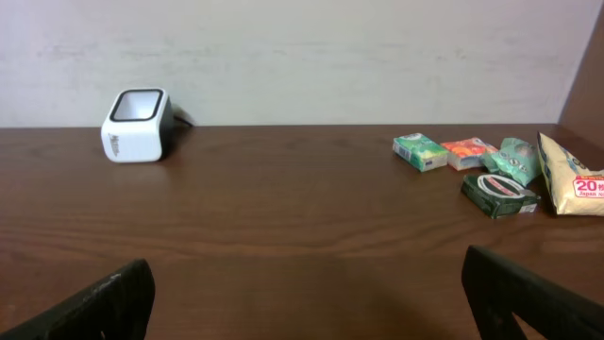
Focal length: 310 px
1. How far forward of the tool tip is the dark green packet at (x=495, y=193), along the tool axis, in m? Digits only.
0.265
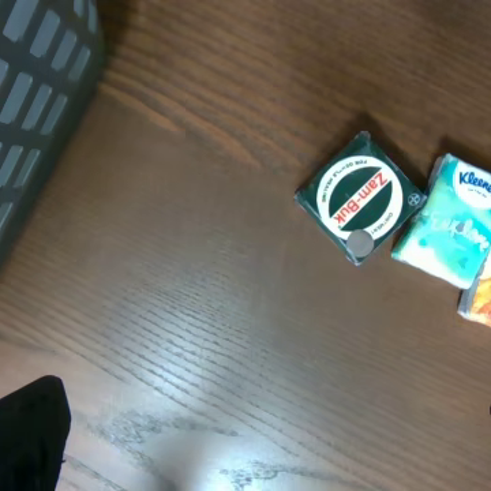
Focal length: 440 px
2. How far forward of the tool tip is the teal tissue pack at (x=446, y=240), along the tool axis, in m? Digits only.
0.183
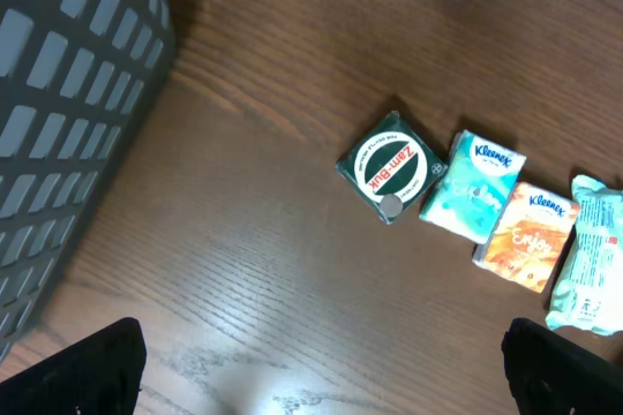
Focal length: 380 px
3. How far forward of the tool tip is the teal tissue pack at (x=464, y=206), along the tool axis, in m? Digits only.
0.182
